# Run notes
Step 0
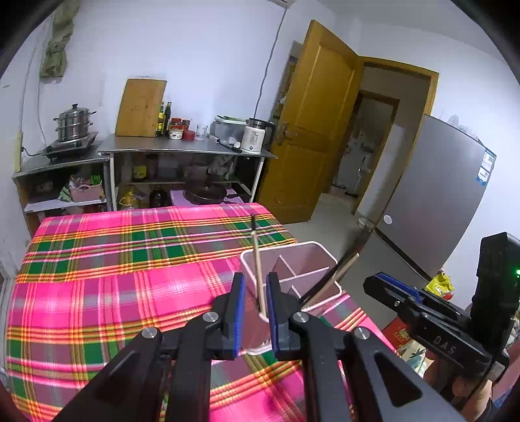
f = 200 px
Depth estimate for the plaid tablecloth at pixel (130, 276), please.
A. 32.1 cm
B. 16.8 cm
A
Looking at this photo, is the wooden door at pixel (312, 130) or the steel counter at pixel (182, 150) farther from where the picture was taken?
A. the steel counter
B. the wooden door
B
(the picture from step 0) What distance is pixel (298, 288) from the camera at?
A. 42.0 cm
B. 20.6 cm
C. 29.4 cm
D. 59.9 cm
C
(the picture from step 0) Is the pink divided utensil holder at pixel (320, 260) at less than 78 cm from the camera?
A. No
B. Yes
B
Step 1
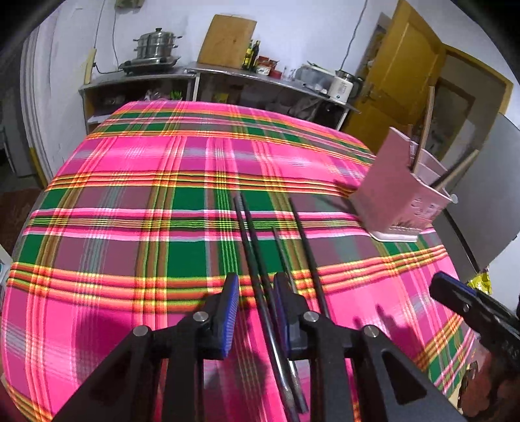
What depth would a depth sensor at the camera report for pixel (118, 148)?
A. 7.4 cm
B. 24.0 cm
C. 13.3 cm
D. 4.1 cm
B
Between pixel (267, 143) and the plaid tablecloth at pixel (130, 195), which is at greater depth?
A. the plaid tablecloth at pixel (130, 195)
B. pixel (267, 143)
B
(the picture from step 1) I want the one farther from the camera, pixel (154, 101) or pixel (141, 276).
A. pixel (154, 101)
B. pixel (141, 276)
A
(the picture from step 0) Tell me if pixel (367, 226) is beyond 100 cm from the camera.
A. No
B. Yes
B
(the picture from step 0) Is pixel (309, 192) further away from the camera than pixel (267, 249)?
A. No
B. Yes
B
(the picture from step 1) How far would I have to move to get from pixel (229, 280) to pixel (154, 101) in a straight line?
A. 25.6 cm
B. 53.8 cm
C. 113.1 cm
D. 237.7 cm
B
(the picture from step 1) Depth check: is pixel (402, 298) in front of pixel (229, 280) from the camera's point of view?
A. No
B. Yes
A
